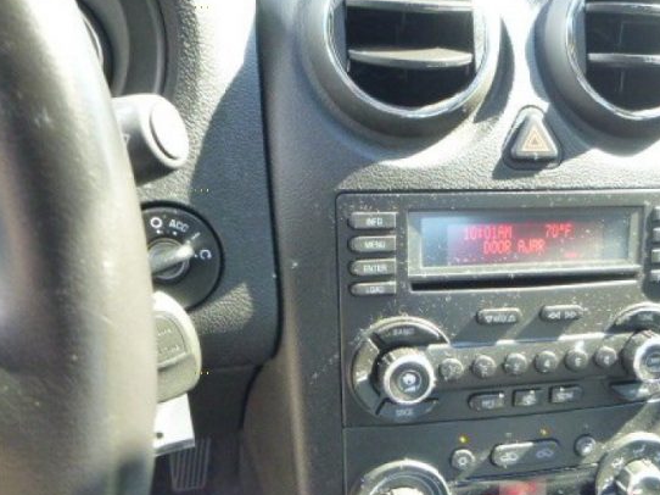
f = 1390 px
(1) I want to know how far the radio display screen is from the camera.
Solution: 30.7 inches
(2) Camera-wise, the spot at pixel (44,354) or the center console located at (479,288), which is closer?
Solution: the spot at pixel (44,354)
(3) Where along the depth axis is the climate control panel, counting from the camera?
Solution: 32.4 inches
(4) How far does the cd slot lie from the point of view of this shot?
Solution: 30.9 inches
